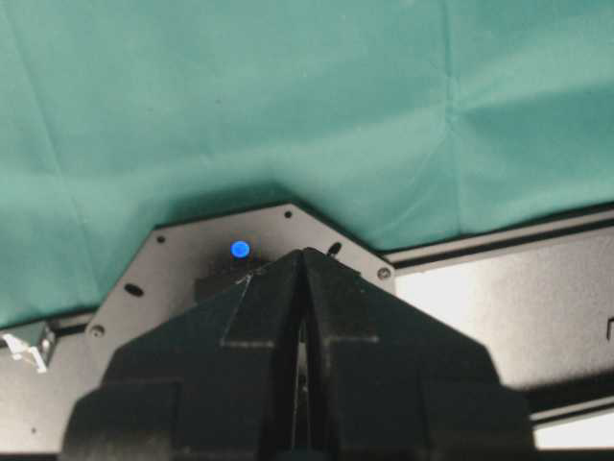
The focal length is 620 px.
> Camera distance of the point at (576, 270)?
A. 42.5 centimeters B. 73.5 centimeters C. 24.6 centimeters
A
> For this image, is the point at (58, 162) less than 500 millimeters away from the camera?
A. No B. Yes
B
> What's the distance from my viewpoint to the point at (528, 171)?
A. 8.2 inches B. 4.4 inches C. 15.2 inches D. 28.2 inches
C
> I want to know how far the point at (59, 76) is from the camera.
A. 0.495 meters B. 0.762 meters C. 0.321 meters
C
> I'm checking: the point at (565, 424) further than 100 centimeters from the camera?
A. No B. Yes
A
